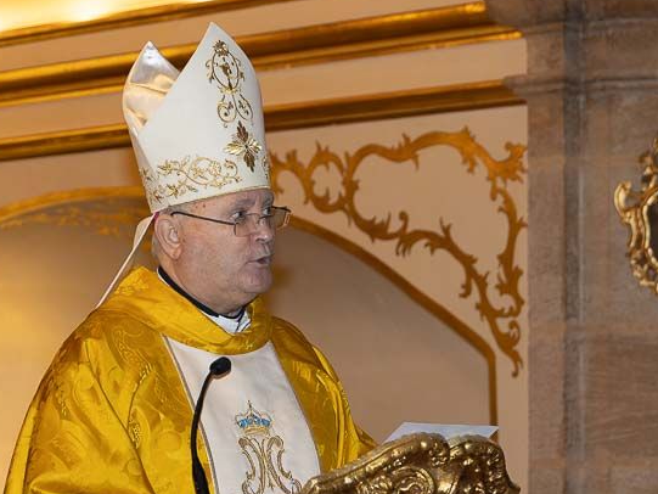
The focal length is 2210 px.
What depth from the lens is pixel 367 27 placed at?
6.90 metres

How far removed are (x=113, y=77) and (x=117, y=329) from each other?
180 inches

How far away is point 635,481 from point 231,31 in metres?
2.33

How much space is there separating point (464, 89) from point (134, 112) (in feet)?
9.98

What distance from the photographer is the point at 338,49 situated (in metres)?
7.01

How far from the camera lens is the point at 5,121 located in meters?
8.26

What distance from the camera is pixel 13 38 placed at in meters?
8.25

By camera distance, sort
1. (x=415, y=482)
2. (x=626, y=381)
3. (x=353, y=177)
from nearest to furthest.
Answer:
(x=415, y=482) → (x=626, y=381) → (x=353, y=177)

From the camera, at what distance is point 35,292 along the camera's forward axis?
910 cm

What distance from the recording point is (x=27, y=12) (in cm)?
847

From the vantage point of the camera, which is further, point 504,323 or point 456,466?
point 504,323

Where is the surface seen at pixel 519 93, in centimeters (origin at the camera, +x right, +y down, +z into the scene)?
(53, -43, 618)

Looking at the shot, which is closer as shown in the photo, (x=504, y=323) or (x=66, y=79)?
(x=504, y=323)

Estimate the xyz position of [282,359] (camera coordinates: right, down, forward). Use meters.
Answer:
(-0.07, 0.18, 3.53)

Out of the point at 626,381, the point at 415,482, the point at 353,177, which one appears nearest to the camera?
the point at 415,482

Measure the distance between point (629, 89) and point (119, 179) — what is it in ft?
7.98

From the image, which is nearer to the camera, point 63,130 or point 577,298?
point 577,298

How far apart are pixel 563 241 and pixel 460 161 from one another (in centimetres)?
71

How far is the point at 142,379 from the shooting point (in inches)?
128

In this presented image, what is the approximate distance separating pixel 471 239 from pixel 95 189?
71.4 inches

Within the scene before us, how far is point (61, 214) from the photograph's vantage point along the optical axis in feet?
27.2

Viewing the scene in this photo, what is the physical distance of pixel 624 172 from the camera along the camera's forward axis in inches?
234

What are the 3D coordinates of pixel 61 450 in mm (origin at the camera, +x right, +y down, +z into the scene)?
(-376, 287, 3103)
